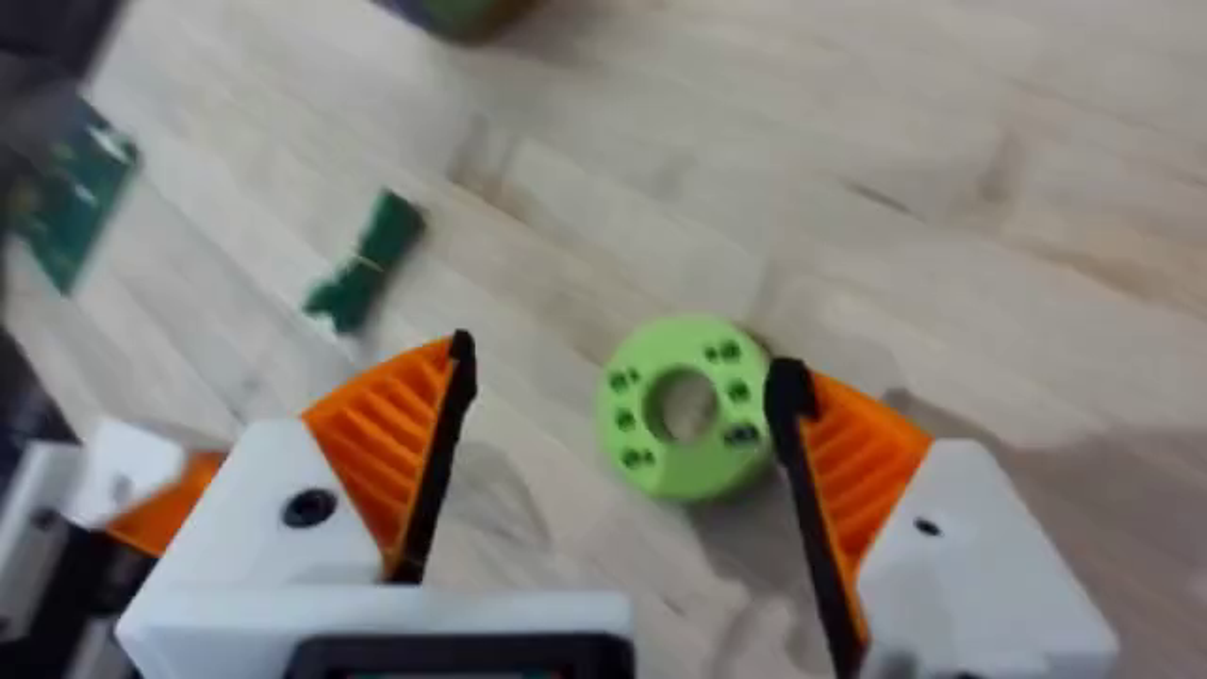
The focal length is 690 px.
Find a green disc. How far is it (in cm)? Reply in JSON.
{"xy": [685, 470], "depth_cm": 31.0}
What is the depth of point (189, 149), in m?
0.60
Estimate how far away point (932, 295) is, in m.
0.29
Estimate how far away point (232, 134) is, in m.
0.57
